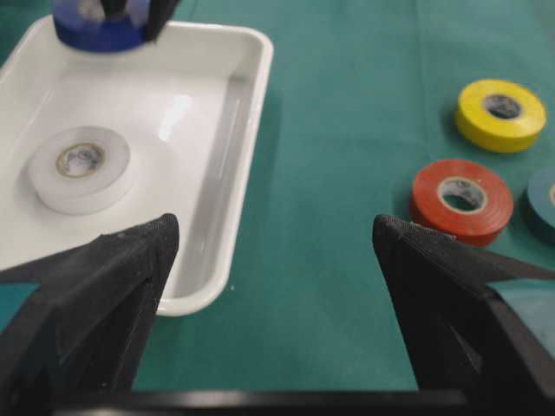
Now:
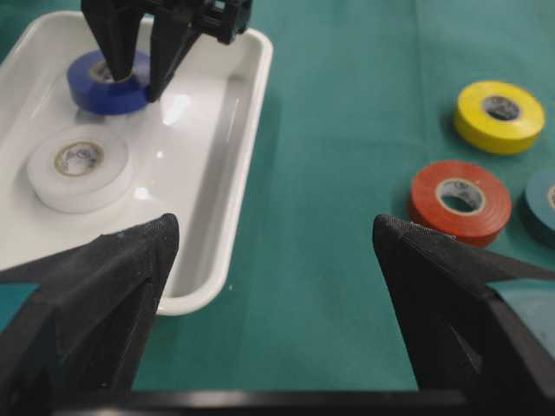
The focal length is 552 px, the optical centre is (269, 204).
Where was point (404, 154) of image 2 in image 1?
[405, 154]
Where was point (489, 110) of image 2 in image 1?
[490, 108]
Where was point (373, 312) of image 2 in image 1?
[374, 312]
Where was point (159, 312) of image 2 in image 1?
[159, 312]
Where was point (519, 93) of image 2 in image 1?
[519, 91]
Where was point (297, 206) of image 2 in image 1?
[297, 206]
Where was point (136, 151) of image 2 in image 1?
[137, 151]
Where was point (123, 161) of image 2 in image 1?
[124, 162]
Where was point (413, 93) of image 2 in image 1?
[414, 92]
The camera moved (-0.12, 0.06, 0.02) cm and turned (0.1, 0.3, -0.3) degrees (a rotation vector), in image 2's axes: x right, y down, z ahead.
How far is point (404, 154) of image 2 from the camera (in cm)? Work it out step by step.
Match in image 1: (405, 154)
Lens distortion: small
Corrected for the turn = (405, 154) rotated by (-0.1, -0.3, 0.3) degrees = (402, 156)
Shift in x = 402 - 404 = -2 px, too small to triangulate
Depth ≈ 46.9 cm
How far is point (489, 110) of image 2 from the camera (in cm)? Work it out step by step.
Match in image 1: (490, 108)
Lens distortion: small
Corrected for the turn = (490, 108) rotated by (-0.1, -0.3, 0.3) degrees = (487, 110)
Shift in x = 487 - 489 = -2 px, too small to triangulate
Depth ≈ 50.2 cm
